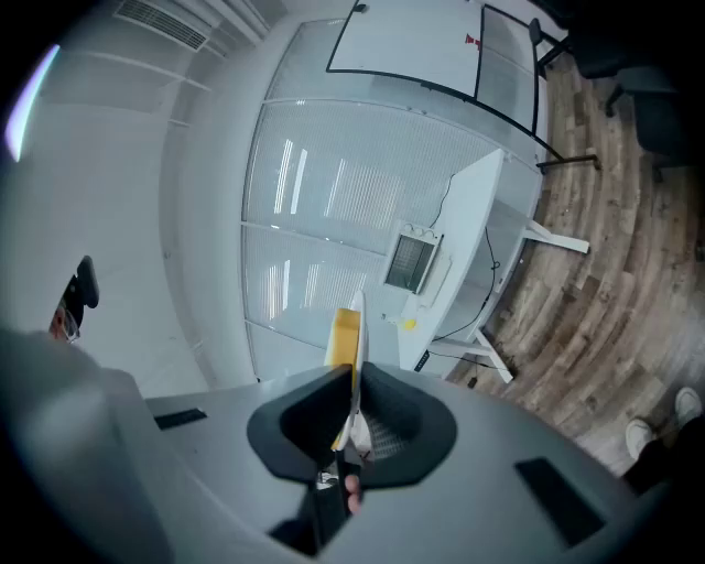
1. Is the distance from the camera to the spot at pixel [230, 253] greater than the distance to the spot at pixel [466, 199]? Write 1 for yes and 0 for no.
1
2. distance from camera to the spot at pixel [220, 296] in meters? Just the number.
1.65
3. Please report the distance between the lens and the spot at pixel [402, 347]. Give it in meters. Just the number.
1.04
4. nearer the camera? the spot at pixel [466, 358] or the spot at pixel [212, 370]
spot at pixel [466, 358]
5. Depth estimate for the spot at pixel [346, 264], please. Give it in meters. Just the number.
1.30
